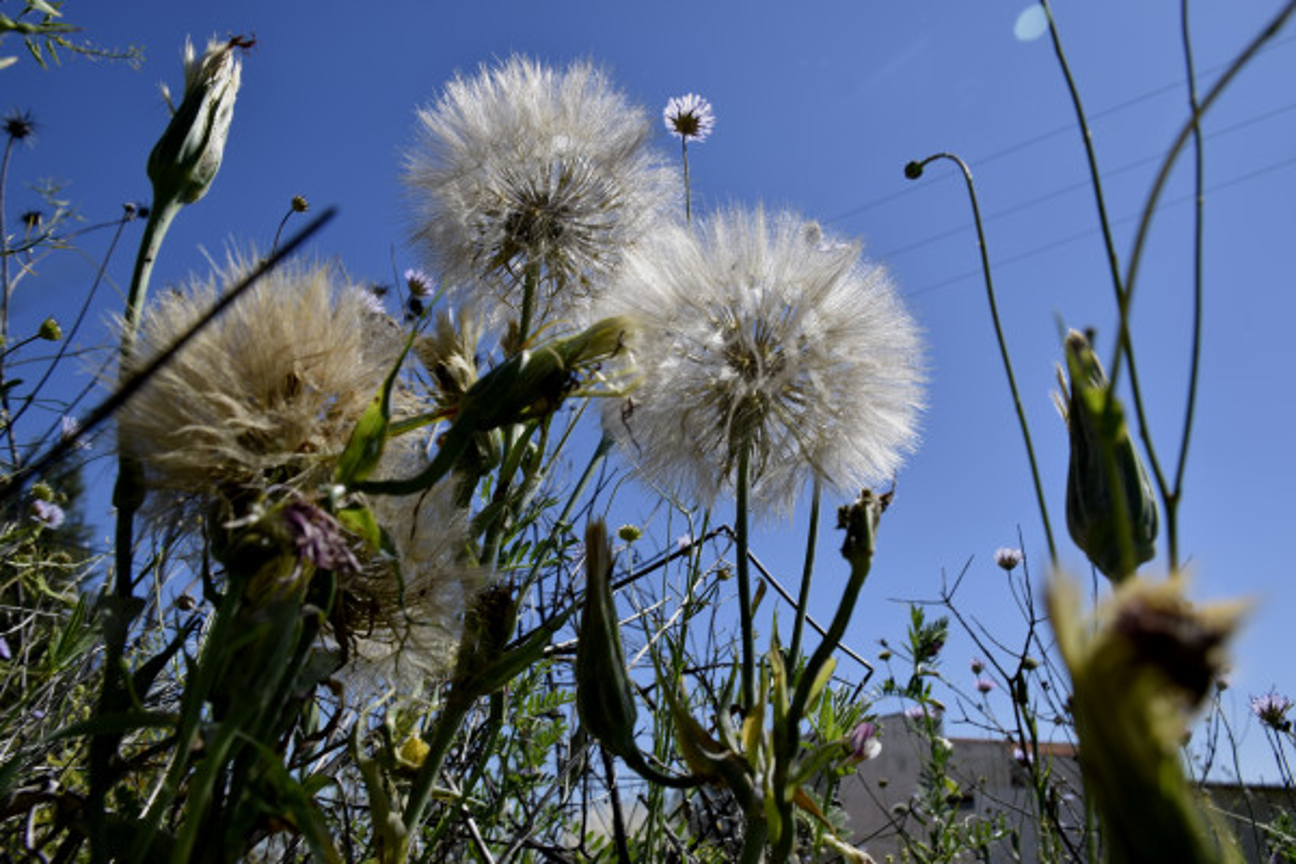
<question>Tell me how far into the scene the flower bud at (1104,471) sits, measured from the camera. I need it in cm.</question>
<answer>around 21.6 centimeters</answer>
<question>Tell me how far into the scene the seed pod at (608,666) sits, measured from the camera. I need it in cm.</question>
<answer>around 24.1 centimeters</answer>
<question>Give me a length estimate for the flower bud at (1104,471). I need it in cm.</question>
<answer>around 4.2 centimeters</answer>
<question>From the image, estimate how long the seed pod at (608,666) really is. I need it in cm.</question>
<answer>around 4.9 centimeters</answer>
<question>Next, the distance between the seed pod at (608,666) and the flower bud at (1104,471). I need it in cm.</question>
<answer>around 9.5 centimeters</answer>
